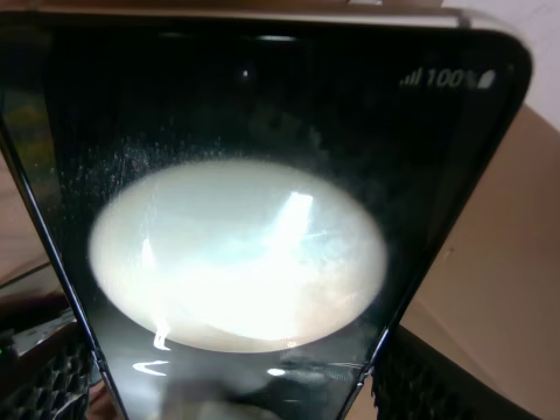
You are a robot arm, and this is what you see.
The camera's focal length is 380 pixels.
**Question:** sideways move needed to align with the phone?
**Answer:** Best guess: 0.3 cm right.

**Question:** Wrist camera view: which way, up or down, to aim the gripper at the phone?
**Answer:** Should be up.

